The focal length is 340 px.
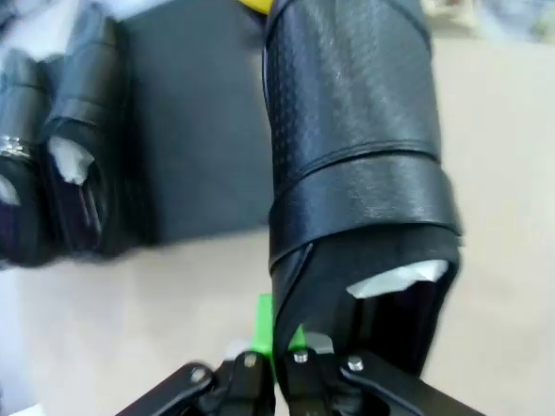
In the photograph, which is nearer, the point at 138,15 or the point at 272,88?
the point at 272,88

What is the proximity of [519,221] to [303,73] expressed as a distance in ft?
1.175

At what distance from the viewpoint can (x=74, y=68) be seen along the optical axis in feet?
0.874

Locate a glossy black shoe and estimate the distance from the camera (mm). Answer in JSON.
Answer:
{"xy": [350, 159], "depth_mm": 101}

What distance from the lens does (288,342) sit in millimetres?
107

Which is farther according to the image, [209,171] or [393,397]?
[209,171]

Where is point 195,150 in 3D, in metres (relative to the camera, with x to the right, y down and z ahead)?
(-0.079, -0.056, 0.322)

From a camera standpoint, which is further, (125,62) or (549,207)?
(549,207)

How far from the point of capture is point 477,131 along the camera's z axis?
1.161ft

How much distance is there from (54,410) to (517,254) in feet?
2.343

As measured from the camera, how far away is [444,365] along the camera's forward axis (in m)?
0.329

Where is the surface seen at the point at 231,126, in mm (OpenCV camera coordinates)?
(-43, -77, 314)

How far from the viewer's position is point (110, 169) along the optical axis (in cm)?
26.0

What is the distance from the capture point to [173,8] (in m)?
0.301

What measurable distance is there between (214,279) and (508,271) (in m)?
0.346

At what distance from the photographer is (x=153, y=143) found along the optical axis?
32.6cm

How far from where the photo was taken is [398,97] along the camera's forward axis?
4.19 inches

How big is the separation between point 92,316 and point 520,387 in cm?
57.3

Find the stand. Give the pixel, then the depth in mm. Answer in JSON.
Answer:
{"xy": [200, 131], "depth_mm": 319}
